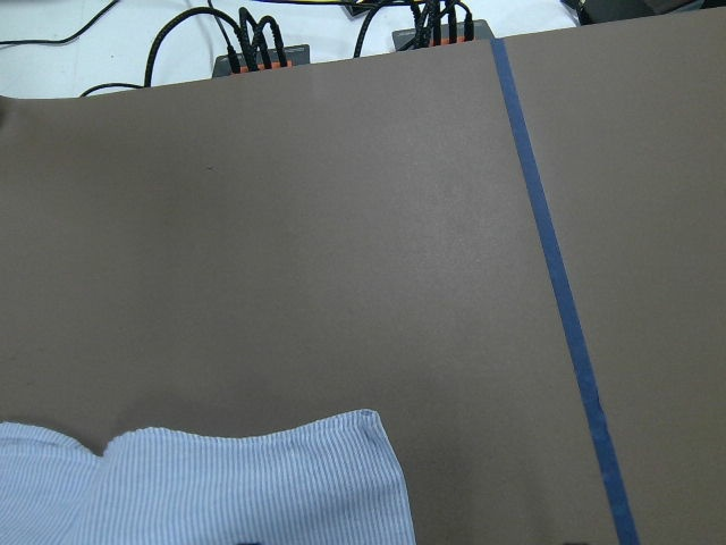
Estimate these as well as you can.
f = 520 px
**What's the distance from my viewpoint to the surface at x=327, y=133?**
369 mm, roughly.

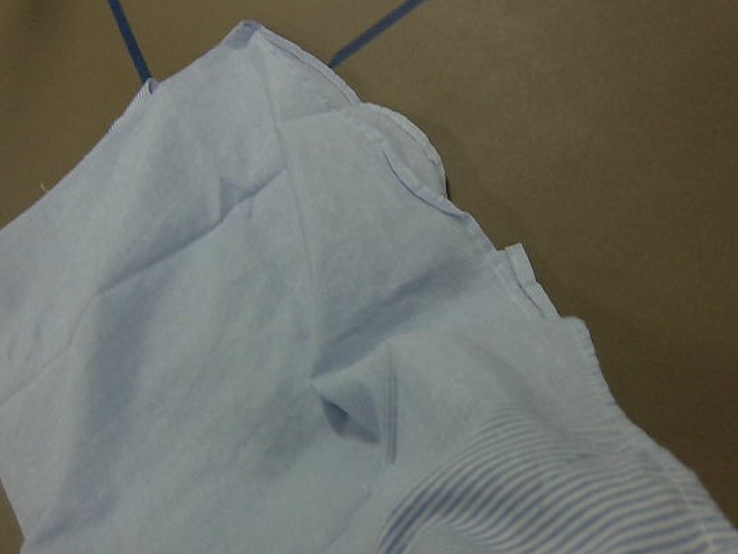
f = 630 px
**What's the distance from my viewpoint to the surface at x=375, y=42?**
440 mm, roughly.

